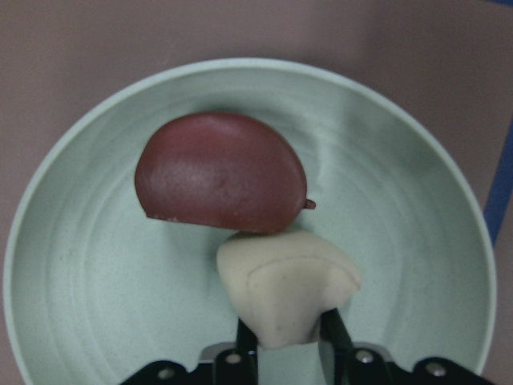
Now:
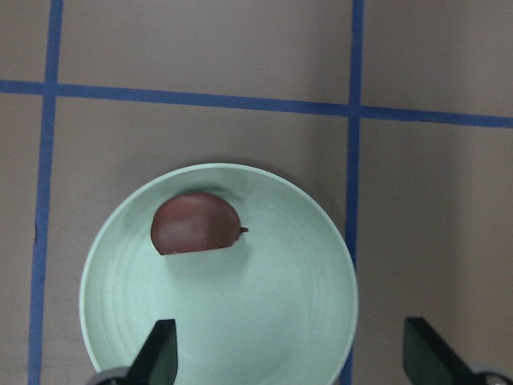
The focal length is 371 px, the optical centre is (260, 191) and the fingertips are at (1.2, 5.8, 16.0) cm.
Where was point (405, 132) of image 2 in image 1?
out of view
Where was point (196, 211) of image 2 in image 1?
[228, 151]
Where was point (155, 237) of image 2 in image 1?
[142, 183]
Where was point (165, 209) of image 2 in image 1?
[169, 136]
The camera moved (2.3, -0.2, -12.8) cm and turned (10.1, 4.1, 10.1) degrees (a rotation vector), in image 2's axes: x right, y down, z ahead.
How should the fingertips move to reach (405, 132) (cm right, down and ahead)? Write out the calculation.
Same point in image 1: out of view, so can't triangulate
Depth by eye ≈ 30.9 cm
Right of the camera = (x - centre x) × depth / focal length = (405 - 260) × 30.9 / 371 = 12.1 cm
Down from the camera = (y - centre y) × depth / focal length = (132 - 191) × 30.9 / 371 = -4.9 cm
From the fingertips = (right, down, depth) - fingertips = (12.1, -4.9, 30.9) - (1.2, 5.8, 16.0) = (10.9, -10.7, 14.9) cm
Would the fingertips close on that exact spot? no
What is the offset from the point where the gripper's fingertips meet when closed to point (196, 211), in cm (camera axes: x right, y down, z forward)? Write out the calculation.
Same point in image 1: (228, 151)
Lens distortion: small
Corrected for the turn = (228, 151) rotated by (-10.1, -4.1, -10.1) degrees = (200, 225)
Disparity in y = 225 - 211 = 14 px
Pixels from centre = 225 - 191 = 34 px
Depth = (focal length × move down - pixels from centre × move ahead) / disparity = (371 × (-0.2) - 34 × (-12.8)) / 14 = (-74.2 - (-435.2)) / 14 = 361 / 14 = 25.8 cm
Right of the camera = (x - centre x) × depth / focal length = (196 - 260) × 25.8 / 371 = -4.5 cm
Down from the camera = (y - centre y) × depth / focal length = (211 - 191) × 25.8 / 371 = 1.4 cm
From the fingertips = (right, down, depth) - fingertips = (-4.5, 1.4, 25.8) - (1.2, 5.8, 16.0) = (-5.7, -4.4, 9.8) cm
Would the fingertips close on that exact spot? no
